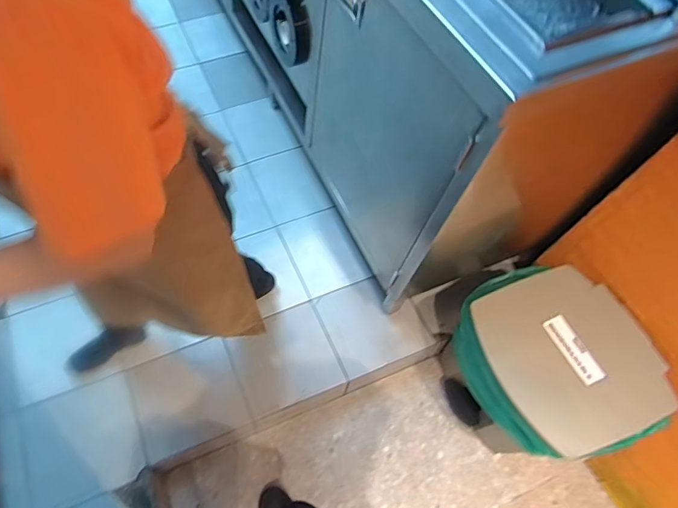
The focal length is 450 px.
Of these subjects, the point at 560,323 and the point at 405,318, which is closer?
the point at 560,323

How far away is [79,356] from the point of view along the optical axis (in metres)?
1.189

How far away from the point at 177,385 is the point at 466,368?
0.790 meters

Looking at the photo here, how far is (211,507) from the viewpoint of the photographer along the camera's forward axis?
1.195 metres

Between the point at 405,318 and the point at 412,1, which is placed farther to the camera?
the point at 405,318

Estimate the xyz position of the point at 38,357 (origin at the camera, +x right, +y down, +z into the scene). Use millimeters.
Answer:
(-849, 293, 1166)

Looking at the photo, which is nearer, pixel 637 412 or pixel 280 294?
pixel 637 412

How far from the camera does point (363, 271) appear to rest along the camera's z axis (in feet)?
4.765

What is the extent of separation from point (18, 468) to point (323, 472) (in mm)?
819

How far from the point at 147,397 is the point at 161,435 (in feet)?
0.370

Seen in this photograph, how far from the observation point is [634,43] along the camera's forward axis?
2.606ft

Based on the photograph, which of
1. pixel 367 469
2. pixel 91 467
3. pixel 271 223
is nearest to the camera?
pixel 91 467

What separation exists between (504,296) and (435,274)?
42.3cm

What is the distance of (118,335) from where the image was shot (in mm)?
1222

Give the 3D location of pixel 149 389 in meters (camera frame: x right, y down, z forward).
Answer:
(-0.533, 0.382, 1.192)

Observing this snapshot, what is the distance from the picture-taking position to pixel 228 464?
1232 mm

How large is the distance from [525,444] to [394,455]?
0.382m

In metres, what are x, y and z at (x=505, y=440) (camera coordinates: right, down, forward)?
(0.482, 0.547, 1.373)

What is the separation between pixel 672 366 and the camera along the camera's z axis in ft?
3.898

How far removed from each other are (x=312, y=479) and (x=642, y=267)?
1.018m

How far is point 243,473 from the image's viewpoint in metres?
1.232

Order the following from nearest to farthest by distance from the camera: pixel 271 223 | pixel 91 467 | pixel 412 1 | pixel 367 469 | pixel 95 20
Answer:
pixel 95 20, pixel 412 1, pixel 91 467, pixel 367 469, pixel 271 223

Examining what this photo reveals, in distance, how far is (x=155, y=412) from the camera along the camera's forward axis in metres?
1.171
